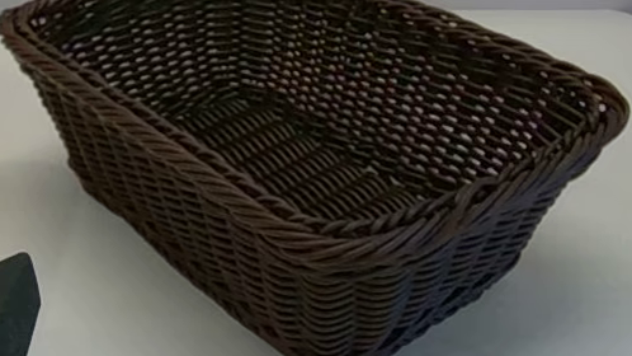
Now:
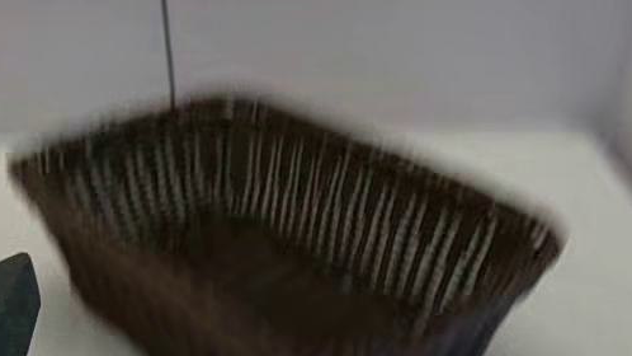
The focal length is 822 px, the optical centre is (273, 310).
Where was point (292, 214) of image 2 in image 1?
[316, 83]
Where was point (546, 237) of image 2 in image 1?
[606, 107]
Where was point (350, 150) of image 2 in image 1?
[384, 13]
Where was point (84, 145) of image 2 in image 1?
[82, 0]
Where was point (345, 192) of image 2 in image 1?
[376, 60]
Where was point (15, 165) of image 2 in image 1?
[5, 23]
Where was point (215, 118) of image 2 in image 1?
out of view
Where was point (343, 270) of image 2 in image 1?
[371, 145]
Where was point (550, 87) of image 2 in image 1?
out of view
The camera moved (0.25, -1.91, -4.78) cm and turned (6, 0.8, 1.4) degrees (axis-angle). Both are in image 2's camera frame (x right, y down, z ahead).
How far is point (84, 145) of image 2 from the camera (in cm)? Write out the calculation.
Match in image 1: (82, 0)
Lens distortion: small
With the camera's turn undone = (82, 0) rotated by (-6, -0.8, -1.4) degrees = (70, 99)
Shift in y = 99 - 145 = -46 px
Pixels from centre = 99 - 310 = -211 px
Depth = (focal length * move down - pixels from centre * move ahead) / shift = (822 * (-1.91) - (-211) * (-4.78)) / (-46) = (-1570.02 - 1008.58) / (-46) = -2578.6 / (-46) = 56.1 cm
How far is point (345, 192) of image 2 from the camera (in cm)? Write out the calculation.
Match in image 1: (376, 60)
Lens distortion: small
With the camera's turn undone = (376, 60) rotated by (-6, -0.8, -1.4) degrees = (357, 150)
Shift in y = 150 - 192 = -42 px
Pixels from centre = 150 - 310 = -160 px
Depth = (focal length * move down - pixels from centre * move ahead) / shift = (822 * (-1.91) - (-160) * (-4.78)) / (-42) = (-1570.02 - 764.8) / (-42) = -2334.82 / (-42) = 55.6 cm
